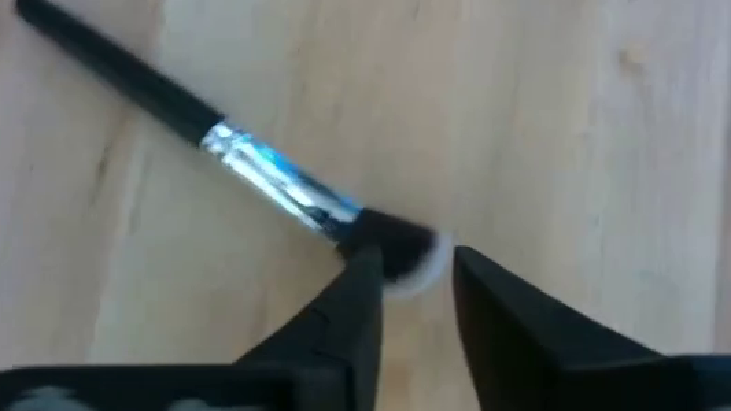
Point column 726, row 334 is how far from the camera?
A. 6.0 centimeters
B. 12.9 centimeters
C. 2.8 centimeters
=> B
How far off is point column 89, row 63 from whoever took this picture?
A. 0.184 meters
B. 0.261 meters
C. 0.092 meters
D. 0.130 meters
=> D
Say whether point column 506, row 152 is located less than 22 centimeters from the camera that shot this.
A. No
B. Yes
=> B
